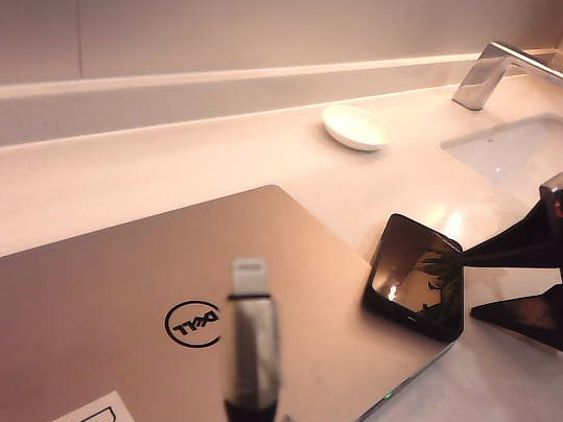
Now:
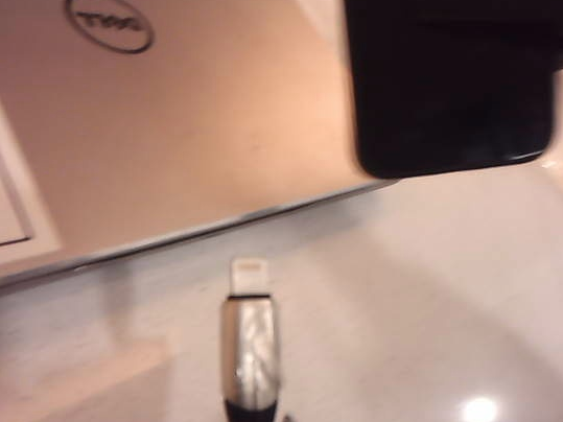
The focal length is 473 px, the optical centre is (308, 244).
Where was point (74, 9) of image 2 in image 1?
[171, 325]
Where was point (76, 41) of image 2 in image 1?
[176, 352]
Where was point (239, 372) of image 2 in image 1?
moved
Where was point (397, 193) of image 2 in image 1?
[454, 359]
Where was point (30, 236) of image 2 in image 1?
out of view
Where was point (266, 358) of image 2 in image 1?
moved
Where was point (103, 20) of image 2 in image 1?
[191, 324]
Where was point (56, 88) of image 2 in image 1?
[170, 398]
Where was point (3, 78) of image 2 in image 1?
[137, 408]
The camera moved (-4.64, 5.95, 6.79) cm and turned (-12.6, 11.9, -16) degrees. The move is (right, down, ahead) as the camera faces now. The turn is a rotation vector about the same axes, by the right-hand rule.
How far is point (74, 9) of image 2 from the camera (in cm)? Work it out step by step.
In image 1: (171, 325)
Lens distortion: small
With the camera's turn undone = (171, 325) rotated by (12.6, -11.9, 16) degrees = (54, 165)
Parallax in y = 165 - 9 = 156 px
Pixels from centre = 165 - 244 = -79 px
Depth = (focal length * move down - pixels from centre * move ahead) / parallax = (473 * 5.95 - (-79) * 6.79) / 156 = (2814.35 - (-536.41)) / 156 = 3350.76 / 156 = 21.5 cm
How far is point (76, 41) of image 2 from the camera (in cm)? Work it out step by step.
In image 1: (176, 352)
Lens distortion: small
With the camera's turn undone = (176, 352) rotated by (12.6, -11.9, 16) degrees = (54, 194)
Parallax in y = 194 - 41 = 153 px
Pixels from centre = 194 - 244 = -50 px
Depth = (focal length * move down - pixels from centre * move ahead) / parallax = (473 * 5.95 - (-50) * 6.79) / 153 = (2814.35 - (-339.5)) / 153 = 3153.85 / 153 = 20.6 cm
